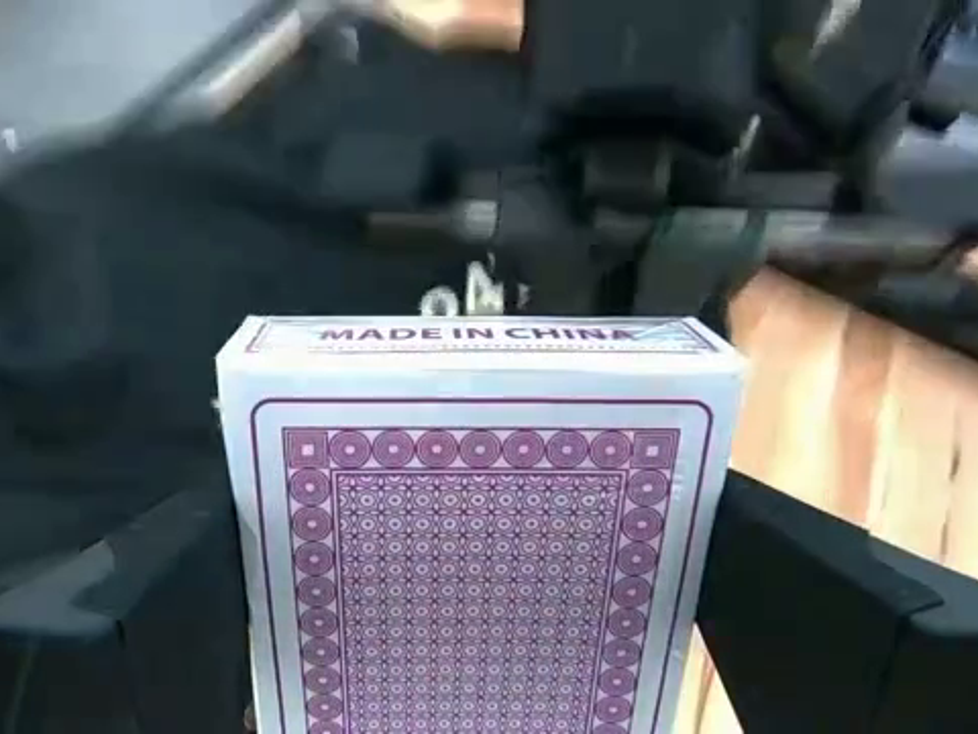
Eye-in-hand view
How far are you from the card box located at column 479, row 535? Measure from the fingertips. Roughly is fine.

2 centimeters

